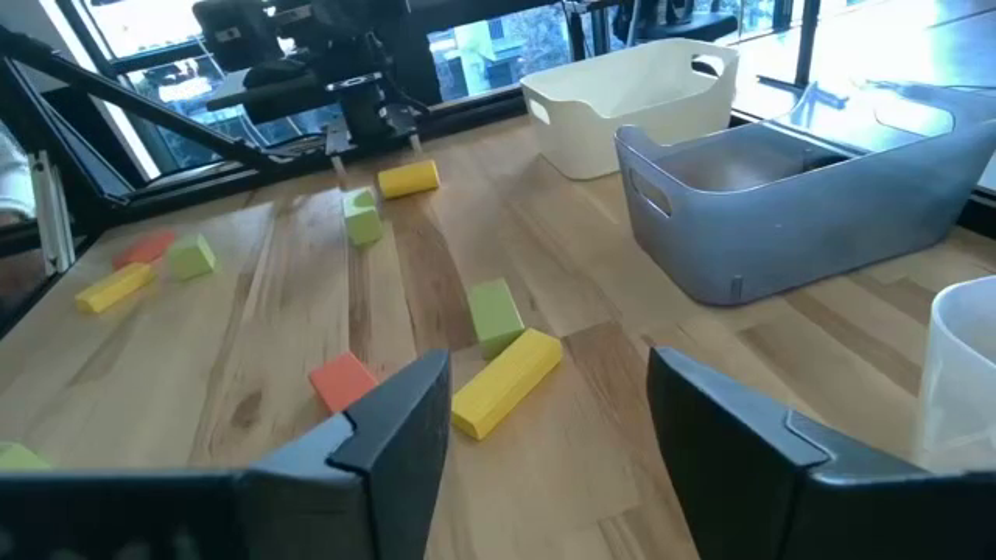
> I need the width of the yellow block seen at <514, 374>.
0.026 m
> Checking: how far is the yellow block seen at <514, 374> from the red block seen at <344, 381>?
0.101 m
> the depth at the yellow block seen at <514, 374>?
0.280 m
